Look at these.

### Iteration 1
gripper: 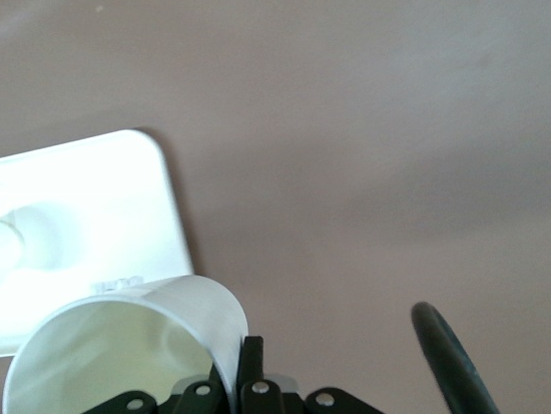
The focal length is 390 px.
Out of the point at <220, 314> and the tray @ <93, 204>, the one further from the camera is the tray @ <93, 204>.
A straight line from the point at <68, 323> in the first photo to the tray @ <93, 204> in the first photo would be 27.3 centimetres long.

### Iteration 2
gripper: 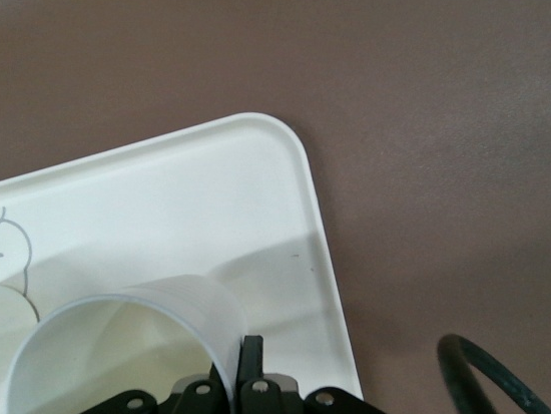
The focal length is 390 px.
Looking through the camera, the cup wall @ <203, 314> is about 13.9 centimetres away.
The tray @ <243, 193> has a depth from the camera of 22.6 centimetres.
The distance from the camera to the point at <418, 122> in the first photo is 33.1 centimetres.
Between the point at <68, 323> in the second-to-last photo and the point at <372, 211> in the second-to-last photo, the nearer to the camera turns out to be the point at <68, 323> in the second-to-last photo.

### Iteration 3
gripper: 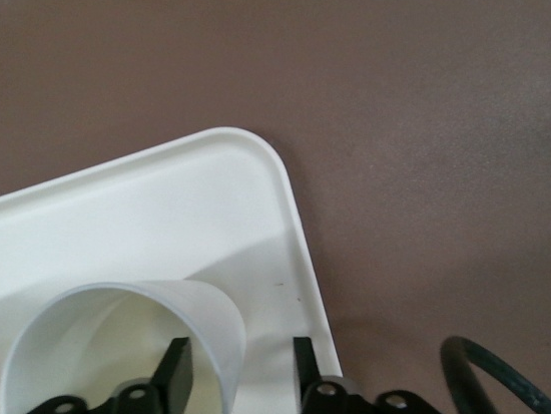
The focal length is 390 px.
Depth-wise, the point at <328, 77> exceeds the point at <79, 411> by 9.6 centimetres.

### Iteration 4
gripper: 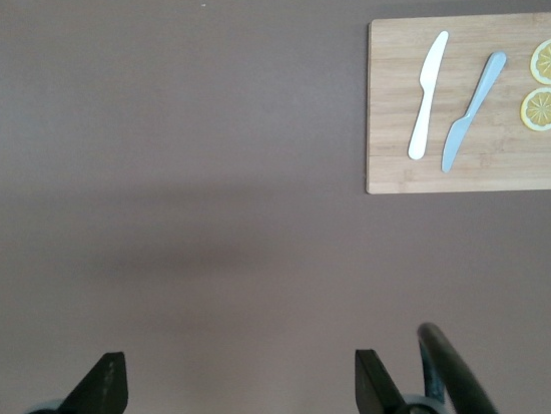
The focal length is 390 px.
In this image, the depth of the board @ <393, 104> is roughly 54.6 centimetres.
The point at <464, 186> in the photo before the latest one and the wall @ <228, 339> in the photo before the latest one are 13.4 centimetres apart.
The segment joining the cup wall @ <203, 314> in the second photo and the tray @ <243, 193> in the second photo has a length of 9.9 centimetres.
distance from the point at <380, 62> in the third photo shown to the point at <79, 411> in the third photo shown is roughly 19.5 centimetres
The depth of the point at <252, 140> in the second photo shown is 22.6 centimetres.
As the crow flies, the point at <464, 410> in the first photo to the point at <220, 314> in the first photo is 9.0 centimetres.
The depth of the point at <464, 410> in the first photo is 12.0 centimetres.
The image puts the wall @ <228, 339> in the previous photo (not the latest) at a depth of 15.8 centimetres.
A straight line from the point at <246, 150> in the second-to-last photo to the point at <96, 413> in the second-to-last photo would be 13.3 centimetres long.
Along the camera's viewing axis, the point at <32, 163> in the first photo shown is 38.5 centimetres out.
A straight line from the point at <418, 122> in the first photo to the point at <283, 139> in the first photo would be 11.6 centimetres long.
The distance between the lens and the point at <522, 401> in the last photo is 64.0 centimetres.
